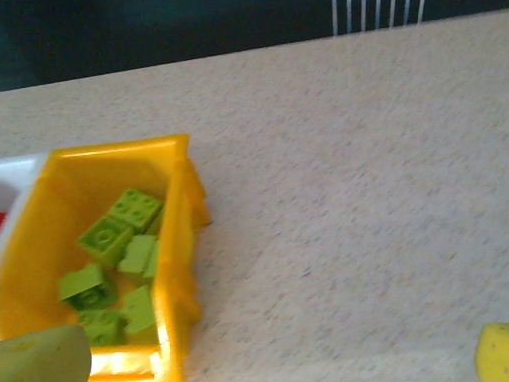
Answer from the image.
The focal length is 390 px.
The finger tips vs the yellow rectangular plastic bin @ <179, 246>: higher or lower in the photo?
Lower
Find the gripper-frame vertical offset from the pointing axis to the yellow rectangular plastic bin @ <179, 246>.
0.073 meters down
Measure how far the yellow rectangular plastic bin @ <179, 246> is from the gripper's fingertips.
Roughly 0.183 meters
